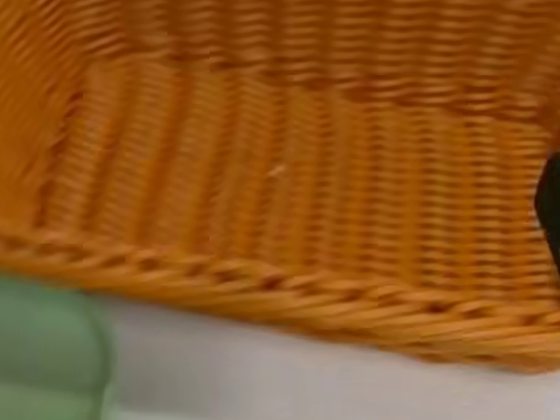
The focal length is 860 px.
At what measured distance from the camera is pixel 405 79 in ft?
1.39

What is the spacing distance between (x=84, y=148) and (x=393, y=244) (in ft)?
0.47

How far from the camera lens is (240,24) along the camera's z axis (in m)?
0.41

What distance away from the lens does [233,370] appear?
1.129 ft

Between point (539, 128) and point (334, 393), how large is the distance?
0.17 meters

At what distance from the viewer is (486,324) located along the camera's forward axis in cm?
28.1

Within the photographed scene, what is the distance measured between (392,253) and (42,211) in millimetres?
151

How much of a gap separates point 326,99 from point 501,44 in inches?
3.23

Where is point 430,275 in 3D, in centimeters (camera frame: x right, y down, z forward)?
(6.1, 2.8, 37.7)

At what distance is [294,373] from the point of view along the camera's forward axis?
349 mm

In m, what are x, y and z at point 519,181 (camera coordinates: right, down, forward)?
(0.107, -0.013, 0.416)

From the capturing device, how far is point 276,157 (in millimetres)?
400

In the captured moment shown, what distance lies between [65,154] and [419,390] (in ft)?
0.60

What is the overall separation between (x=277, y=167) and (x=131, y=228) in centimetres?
7.5

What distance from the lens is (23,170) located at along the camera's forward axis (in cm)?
34.6

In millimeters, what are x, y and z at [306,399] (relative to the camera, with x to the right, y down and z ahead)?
(9, 75, 344)

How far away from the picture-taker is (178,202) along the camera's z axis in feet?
1.24

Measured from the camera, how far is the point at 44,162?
367mm
